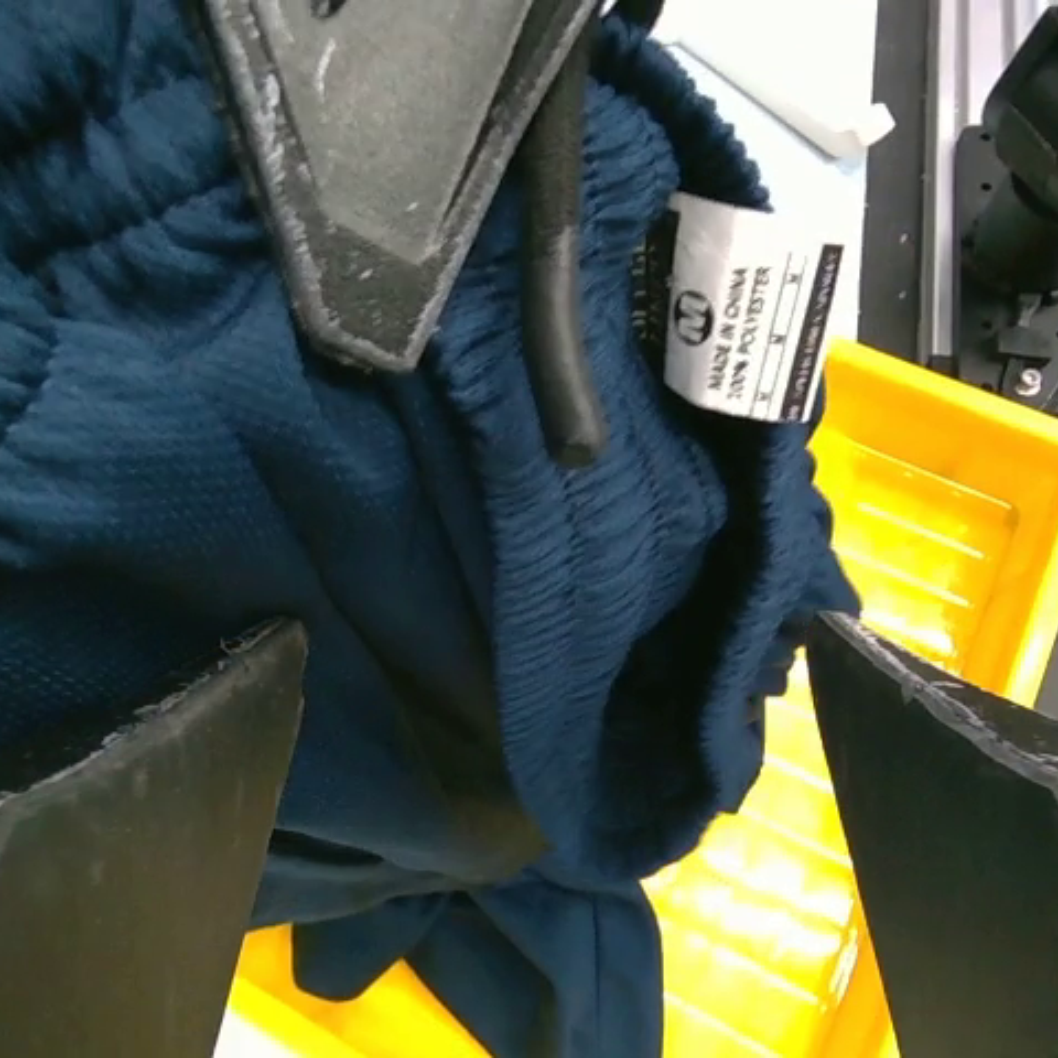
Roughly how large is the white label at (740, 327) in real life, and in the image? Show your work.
Real size ≈ 2.9 cm
Endpoints: (727, 413), (760, 212)
Size in the image = √((760 - 727)² + (413 - 212)²) = 204 px
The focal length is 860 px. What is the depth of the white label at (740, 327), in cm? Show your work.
Distance = focal length · real size / size in the image = 860 · 2.9 / 204 = 12.2 cm
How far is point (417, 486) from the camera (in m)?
0.12
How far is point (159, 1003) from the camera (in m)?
0.10
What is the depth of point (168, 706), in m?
0.10
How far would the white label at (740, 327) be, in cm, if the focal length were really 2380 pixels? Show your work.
Distance = focal length · real size / size in the image = 2380 · 2.9 / 204 = 33.8 cm
